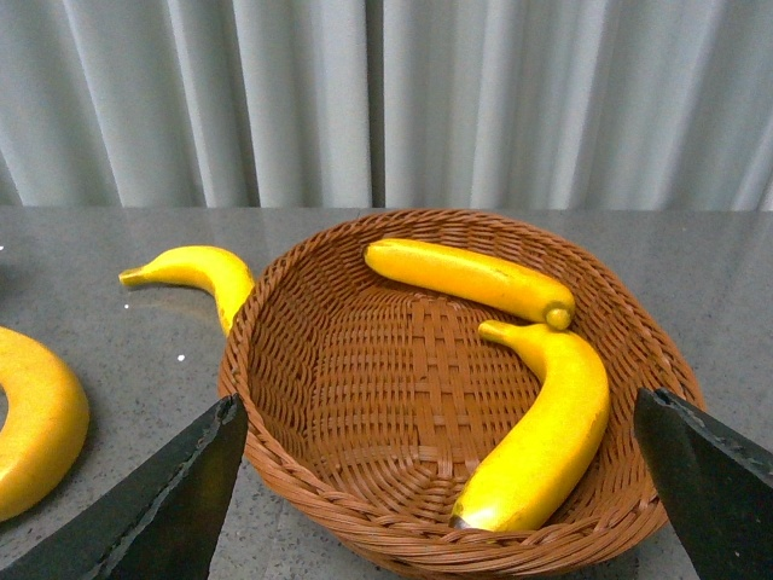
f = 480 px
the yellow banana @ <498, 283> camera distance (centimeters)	36.8
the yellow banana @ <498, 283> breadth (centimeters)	3.7
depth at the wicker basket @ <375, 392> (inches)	12.3
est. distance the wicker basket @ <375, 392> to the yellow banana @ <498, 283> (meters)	0.130
